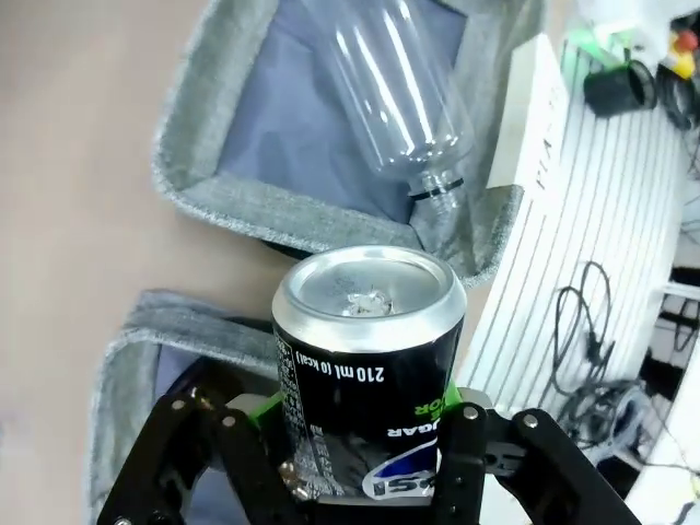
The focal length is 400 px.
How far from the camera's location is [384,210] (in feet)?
0.964

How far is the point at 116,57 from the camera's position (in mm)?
263

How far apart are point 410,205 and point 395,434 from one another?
216 mm

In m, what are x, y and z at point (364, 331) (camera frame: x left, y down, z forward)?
(-0.006, 0.015, 0.094)

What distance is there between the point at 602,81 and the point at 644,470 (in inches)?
27.23

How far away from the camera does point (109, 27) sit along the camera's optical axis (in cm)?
25.7

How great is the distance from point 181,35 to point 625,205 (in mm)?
634

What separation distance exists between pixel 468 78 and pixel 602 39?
1.098 ft

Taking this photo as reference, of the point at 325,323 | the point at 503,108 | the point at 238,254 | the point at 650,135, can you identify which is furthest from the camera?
the point at 650,135

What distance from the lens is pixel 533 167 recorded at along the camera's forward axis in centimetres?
23.2

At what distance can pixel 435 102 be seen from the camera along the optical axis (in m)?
0.273

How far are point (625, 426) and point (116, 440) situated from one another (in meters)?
0.774

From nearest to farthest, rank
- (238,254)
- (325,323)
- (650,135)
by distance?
(325,323), (238,254), (650,135)

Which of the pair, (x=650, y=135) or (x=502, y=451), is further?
(x=650, y=135)

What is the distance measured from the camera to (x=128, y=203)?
0.274 meters

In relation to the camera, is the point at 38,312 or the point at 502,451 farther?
the point at 38,312

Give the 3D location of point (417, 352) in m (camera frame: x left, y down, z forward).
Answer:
(-0.019, 0.020, 0.094)

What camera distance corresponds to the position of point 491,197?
233 mm

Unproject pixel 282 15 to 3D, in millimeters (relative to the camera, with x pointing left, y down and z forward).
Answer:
(43, -188, 249)

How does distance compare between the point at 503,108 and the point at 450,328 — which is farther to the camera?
the point at 503,108

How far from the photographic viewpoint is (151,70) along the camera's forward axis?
0.274m

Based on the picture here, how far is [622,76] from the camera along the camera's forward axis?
37.5 centimetres

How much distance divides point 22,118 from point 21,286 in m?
0.140
